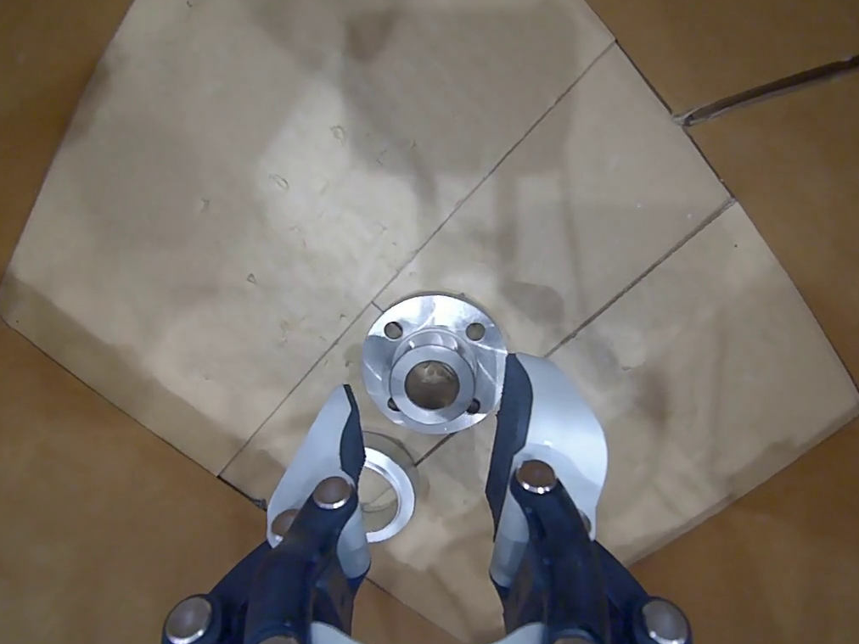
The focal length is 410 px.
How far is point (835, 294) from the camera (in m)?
0.124
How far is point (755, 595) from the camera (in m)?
0.151
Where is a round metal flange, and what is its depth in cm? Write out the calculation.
Position in the image: (433, 372)
Opposite edges: (422, 432), (444, 294)
Size in pixels = sqrt((444 - 422)^2 + (432 - 294)^2) = 140 px
True size ≈ 5.7 cm
Depth = focal length * true size / size in pixels = 410 * 5.7 / 140 = 16.7 cm
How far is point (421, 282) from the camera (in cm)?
15.1
